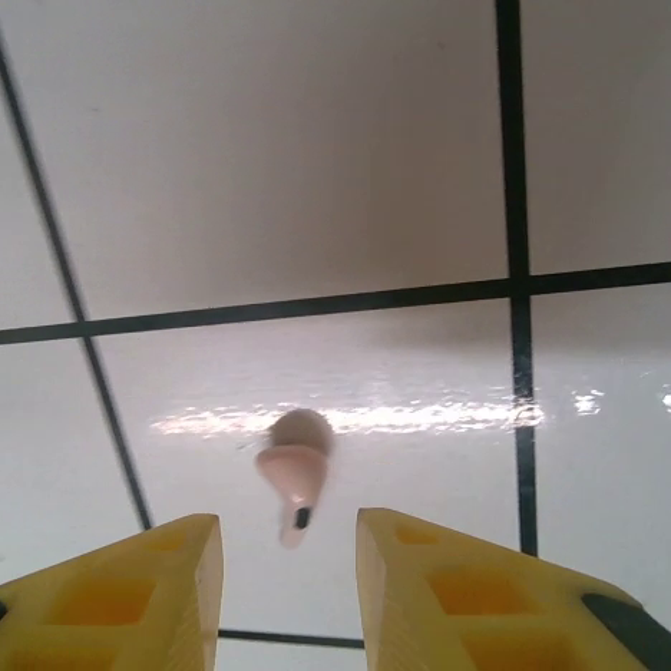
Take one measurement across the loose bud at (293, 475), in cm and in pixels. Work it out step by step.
True size ≈ 1.8 cm
Edge pixels: (255, 465), (324, 484)
Size in pixels = √((324 − 255)² + (484 − 465)²) = 72 px
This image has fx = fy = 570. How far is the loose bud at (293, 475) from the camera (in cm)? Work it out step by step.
Depth = focal length × true size / size in pixels = 570 × 1.8 / 72 = 14.2 cm
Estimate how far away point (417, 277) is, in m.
0.115
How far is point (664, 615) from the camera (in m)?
0.130
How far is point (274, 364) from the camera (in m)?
0.130
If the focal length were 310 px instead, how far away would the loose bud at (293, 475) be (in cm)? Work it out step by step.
Depth = focal length × true size / size in pixels = 310 × 1.8 / 72 = 7.8 cm
